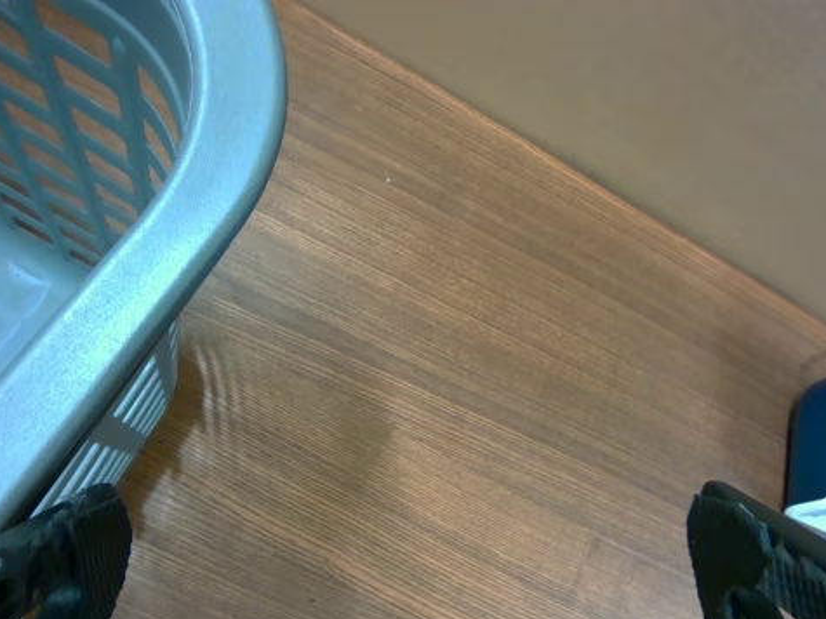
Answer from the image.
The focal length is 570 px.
Up or down from the gripper's aim in the wrist cam: how far to the grey basket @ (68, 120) (cm)?
5 up
In the left-right direction, how far is the grey basket from the fingers (cm)?
13 to the left
How far does the grey basket lie from the point of view of this shot (cm)? Number only.
21
